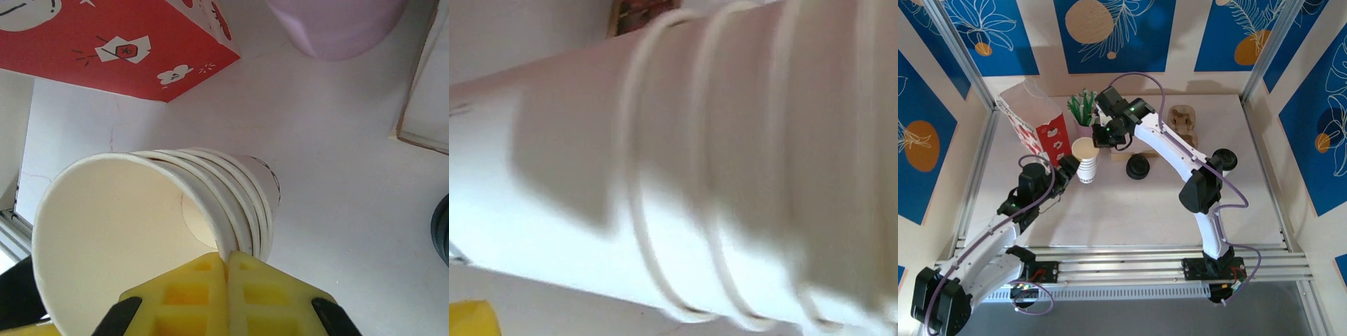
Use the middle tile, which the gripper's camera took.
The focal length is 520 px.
In this photo, of the spot at pixel (814, 169) and the spot at pixel (528, 27), the more distant one is the spot at pixel (528, 27).
The spot at pixel (838, 91) is at a depth of 4 inches.
From the lens, the spot at pixel (756, 25) is about 4 inches away.
The distance between the camera and the spot at pixel (779, 71) comes out to 4 inches.
The distance between the lens and the spot at pixel (725, 145) is 4 inches.
The distance between the camera and the spot at pixel (810, 88) comes out to 4 inches.
